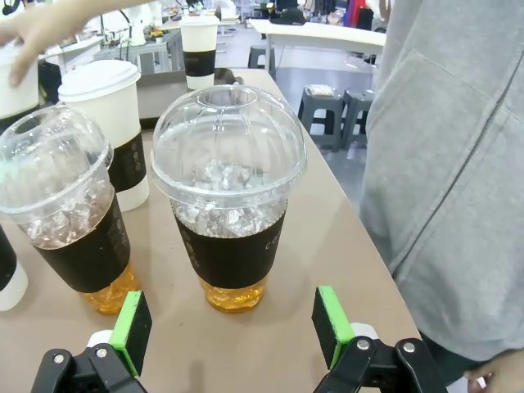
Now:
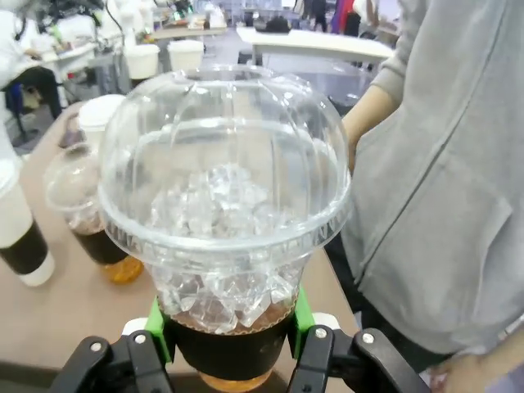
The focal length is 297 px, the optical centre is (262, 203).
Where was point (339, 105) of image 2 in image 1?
[356, 99]
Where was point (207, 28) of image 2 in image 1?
[218, 18]
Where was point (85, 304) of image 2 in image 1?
[64, 340]
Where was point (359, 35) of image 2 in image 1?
[373, 30]
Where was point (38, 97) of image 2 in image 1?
[44, 94]
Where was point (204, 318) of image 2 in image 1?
moved
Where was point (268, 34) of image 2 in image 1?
[282, 25]
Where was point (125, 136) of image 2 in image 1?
moved
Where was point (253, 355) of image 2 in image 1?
on the gripper
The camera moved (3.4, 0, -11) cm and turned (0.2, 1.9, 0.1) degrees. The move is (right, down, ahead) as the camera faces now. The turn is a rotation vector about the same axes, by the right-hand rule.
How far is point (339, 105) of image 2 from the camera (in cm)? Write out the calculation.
Same point in image 1: (356, 99)
Lens distortion: too large to triangulate
Depth by eye: about 214.3 cm
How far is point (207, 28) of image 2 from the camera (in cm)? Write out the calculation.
Same point in image 1: (218, 18)
Lens distortion: too large to triangulate
Depth by eye: about 192.8 cm
